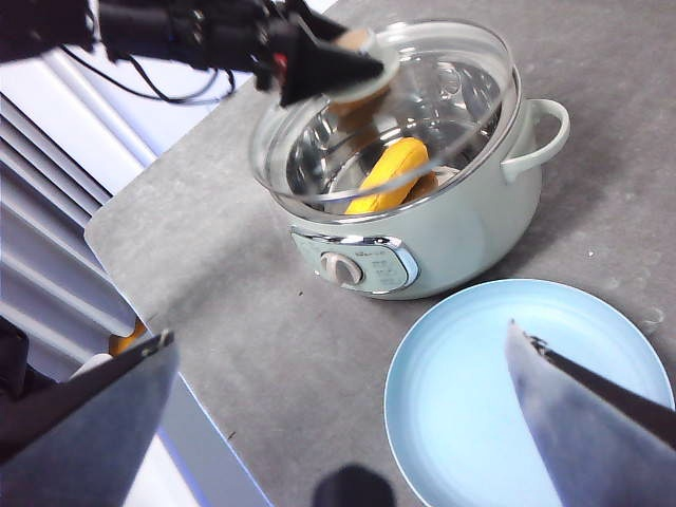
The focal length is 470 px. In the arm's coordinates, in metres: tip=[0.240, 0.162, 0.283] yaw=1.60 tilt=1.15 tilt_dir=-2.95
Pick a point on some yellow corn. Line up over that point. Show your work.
Yellow corn: at (390, 175)
Spot straight below the gripper: below the picture
Offset right in the picture ≈ -0.015 m
Offset up in the picture ≈ 0.294 m
Picture right, in the arm's axes = (cos(yaw), sin(yaw)) = (cos(1.60), sin(1.60)) = (-0.029, 1.000)
Picture up, in the arm's axes = (-sin(yaw), cos(yaw)) = (-1.000, -0.029)
Move = offset right × picture right + offset up × picture up = -0.015 × (-0.029, 1.000) + 0.294 × (-1.000, -0.029) = (-0.294, -0.024) m
Target = tip + move = (0.240, 0.162) + (-0.294, -0.024) = (-0.054, 0.138) m
Length of the move = √((-0.294)² + (-0.024)²) = 0.295 m
Lined up to begin with (within 0.02 m)? 0.295 ≥ 0.02, so no
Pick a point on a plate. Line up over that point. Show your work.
Plate: at (465, 392)
Spot straight below the gripper: below the picture
Offset right in the picture ≈ 0.012 m
Offset up in the picture ≈ 0.107 m
Picture right, in the arm's axes = (cos(yaw), sin(yaw)) = (cos(1.60), sin(1.60)) = (-0.029, 1.000)
Picture up, in the arm's axes = (-sin(yaw), cos(yaw)) = (-1.000, -0.029)
Move = offset right × picture right + offset up × picture up = 0.012 × (-0.029, 1.000) + 0.107 × (-1.000, -0.029) = (-0.107, 0.009) m
Target = tip + move = (0.240, 0.162) + (-0.107, 0.009) = (0.133, 0.171) m
Length of the move = √((-0.107)² + 0.009²) = 0.107 m
Lined up to begin with (within 0.02 m)? 0.107 ≥ 0.02, so no
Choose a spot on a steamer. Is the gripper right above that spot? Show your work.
Steamer: at (465, 226)
Spot straight below the gripper: below the picture
Offset right in the picture ≈ 0.041 m
Offset up in the picture ≈ 0.199 m
Picture right, in the arm's axes = (cos(yaw), sin(yaw)) = (cos(1.60), sin(1.60)) = (-0.029, 1.000)
Picture up, in the arm's axes = (-sin(yaw), cos(yaw)) = (-1.000, -0.029)
Move = offset right × picture right + offset up × picture up = 0.041 × (-0.029, 1.000) + 0.199 × (-1.000, -0.029) = (-0.200, 0.035) m
Target = tip + move = (0.240, 0.162) + (-0.200, 0.035) = (0.040, 0.197) m
Length of the move = √((-0.200)² + 0.035²) = 0.203 m
Lined up (within 0.02 m)? 0.203 ≥ 0.02, so no
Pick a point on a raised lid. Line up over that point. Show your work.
Raised lid: at (423, 95)
Spot straight below the gripper: below the picture
Offset right in the picture ≈ 0.030 m
Offset up in the picture ≈ 0.384 m
Picture right, in the arm's axes = (cos(yaw), sin(yaw)) = (cos(1.60), sin(1.60)) = (-0.029, 1.000)
Picture up, in the arm's axes = (-sin(yaw), cos(yaw)) = (-1.000, -0.029)
Move = offset right × picture right + offset up × picture up = 0.030 × (-0.029, 1.000) + 0.384 × (-1.000, -0.029) = (-0.385, 0.019) m
Target = tip + move = (0.240, 0.162) + (-0.385, 0.019) = (-0.145, 0.181) m
Length of the move = √((-0.385)² + 0.019²) = 0.385 m
Lined up to begin with (within 0.02 m)? 0.385 ≥ 0.02, so no
